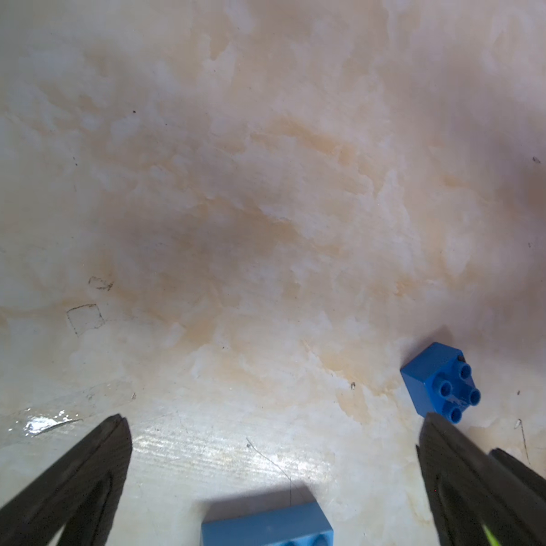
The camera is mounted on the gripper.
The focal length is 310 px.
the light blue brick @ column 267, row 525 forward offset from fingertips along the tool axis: 18 mm
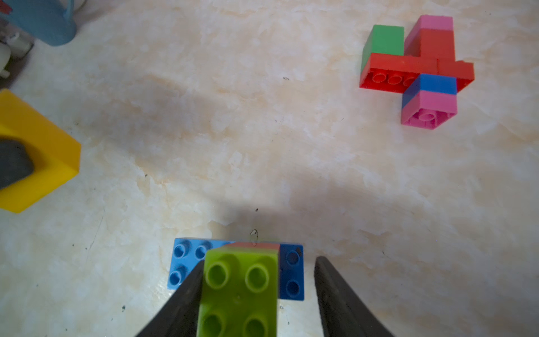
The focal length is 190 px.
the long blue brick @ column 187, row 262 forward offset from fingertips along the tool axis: 22 mm
